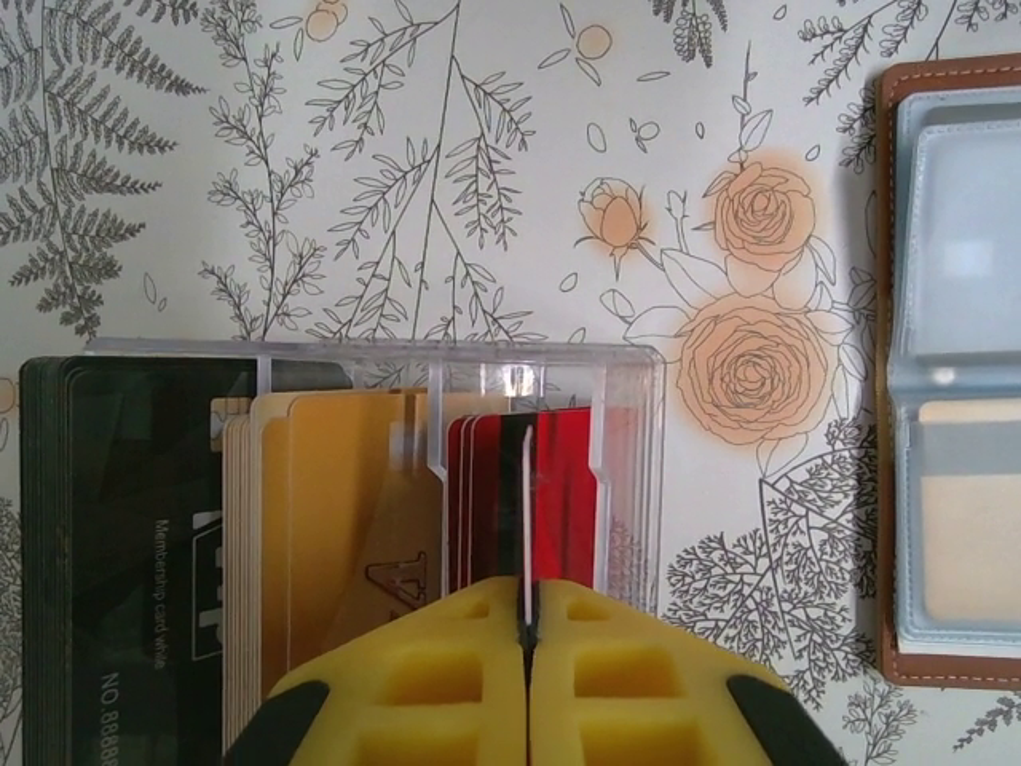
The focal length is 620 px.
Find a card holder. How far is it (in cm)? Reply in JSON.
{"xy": [948, 120], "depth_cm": 15.0}
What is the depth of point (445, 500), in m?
0.127
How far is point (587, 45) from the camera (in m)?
0.168
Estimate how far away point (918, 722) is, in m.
0.165
